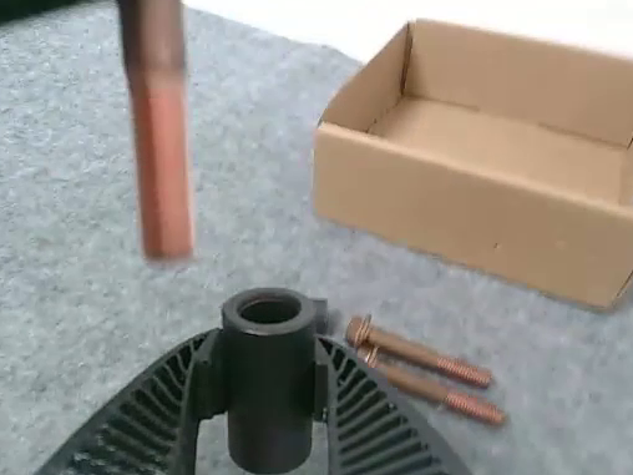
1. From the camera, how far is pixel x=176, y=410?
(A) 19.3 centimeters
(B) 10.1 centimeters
(B)
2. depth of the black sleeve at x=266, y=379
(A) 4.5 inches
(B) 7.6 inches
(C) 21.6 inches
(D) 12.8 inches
(A)
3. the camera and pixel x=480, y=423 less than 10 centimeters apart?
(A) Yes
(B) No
(B)
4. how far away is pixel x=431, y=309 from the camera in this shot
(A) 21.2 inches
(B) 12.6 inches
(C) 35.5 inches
(B)
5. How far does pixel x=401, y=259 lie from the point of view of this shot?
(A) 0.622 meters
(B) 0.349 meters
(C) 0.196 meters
(B)
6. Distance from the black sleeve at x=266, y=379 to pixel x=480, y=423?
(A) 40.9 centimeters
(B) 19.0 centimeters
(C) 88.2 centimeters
(B)
